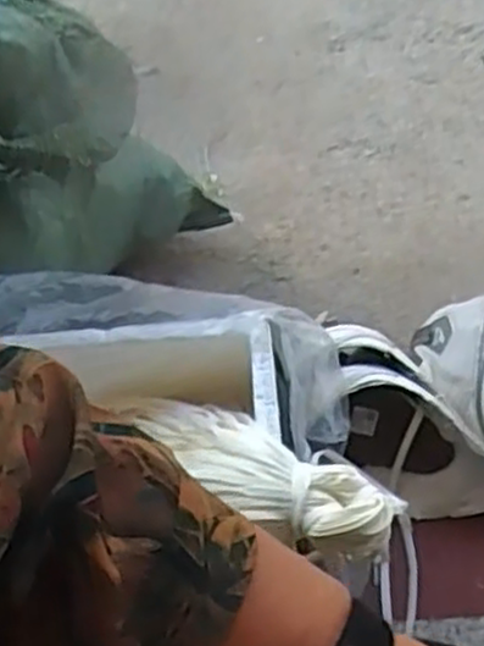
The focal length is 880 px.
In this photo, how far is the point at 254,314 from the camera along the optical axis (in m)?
0.80

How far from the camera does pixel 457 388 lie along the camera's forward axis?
842 millimetres

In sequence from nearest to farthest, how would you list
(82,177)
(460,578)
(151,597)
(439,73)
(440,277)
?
1. (151,597)
2. (460,578)
3. (82,177)
4. (440,277)
5. (439,73)

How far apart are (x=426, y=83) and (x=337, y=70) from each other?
13.1cm

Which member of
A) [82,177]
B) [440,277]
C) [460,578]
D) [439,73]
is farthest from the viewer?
[439,73]

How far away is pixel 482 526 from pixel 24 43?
63.1 cm

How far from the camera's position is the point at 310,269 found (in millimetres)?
1082

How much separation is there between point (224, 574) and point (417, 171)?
3.124ft

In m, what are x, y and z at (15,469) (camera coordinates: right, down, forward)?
(-0.074, 0.048, 0.285)

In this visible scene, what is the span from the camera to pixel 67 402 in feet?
1.01

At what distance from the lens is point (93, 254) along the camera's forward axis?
959mm

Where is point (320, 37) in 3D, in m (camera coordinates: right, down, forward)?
(0.118, -0.419, 1.367)

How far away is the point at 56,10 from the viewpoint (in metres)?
0.94

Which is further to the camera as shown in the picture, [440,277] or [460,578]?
[440,277]

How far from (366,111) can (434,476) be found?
0.59m

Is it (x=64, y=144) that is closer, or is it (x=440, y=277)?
(x=64, y=144)

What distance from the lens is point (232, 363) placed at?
81.4cm

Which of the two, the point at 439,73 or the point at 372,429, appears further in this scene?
the point at 439,73

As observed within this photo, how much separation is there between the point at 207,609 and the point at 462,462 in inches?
23.36

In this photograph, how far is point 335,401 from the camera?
808 mm

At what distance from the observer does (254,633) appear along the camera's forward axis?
30.2 cm

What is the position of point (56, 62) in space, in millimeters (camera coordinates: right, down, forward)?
(-183, -254, 917)

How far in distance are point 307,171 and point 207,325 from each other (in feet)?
1.50
